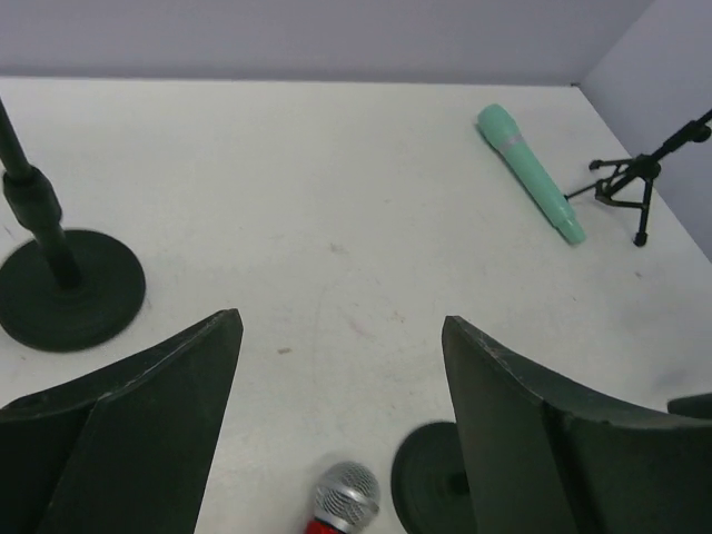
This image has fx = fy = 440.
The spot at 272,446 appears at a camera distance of 0.359 meters.
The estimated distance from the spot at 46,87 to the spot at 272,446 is 0.433 meters.
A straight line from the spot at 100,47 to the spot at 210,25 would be 0.118 meters long.
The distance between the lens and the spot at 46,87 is 0.453 meters.
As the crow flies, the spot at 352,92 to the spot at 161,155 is 0.279 meters.
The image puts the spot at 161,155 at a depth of 0.459 meters.
